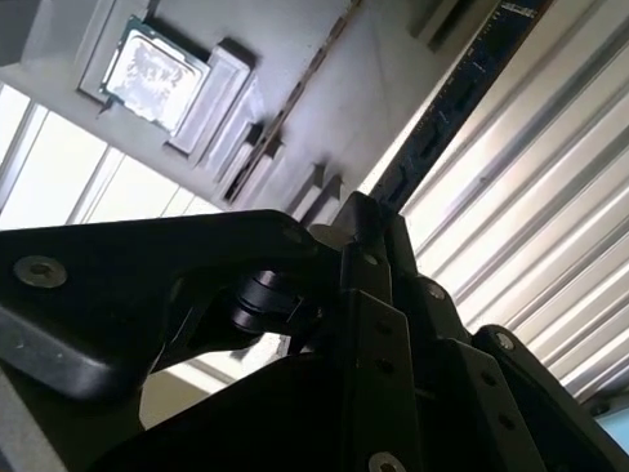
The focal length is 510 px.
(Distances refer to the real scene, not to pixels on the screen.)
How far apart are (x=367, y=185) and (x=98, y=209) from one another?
0.470ft

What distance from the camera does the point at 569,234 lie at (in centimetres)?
26.7

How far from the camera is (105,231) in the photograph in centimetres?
8.7

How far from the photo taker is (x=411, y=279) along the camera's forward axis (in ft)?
0.40

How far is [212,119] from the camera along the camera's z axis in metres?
0.23

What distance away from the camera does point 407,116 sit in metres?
0.24

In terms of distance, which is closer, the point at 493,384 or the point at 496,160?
the point at 493,384

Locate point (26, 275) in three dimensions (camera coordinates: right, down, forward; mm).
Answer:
(-40, 5, 73)

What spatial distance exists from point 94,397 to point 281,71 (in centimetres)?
18.6

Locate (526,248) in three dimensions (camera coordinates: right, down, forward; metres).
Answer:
(0.117, 0.007, 0.273)

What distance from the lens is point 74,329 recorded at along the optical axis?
0.07 metres

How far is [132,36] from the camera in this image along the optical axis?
0.716ft

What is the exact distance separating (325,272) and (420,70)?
0.491 feet

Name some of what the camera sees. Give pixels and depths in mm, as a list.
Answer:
- ram (463, 96): 140 mm

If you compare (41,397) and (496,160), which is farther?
(496,160)

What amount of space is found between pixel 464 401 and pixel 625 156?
8.70 inches

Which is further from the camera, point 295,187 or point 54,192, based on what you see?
point 54,192

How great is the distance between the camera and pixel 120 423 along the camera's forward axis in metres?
0.07
